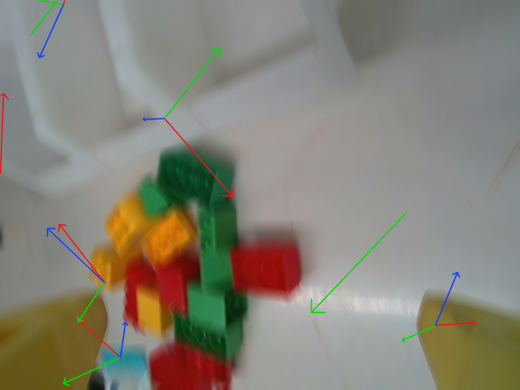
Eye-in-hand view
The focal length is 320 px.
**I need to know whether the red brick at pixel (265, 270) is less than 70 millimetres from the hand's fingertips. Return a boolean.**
False

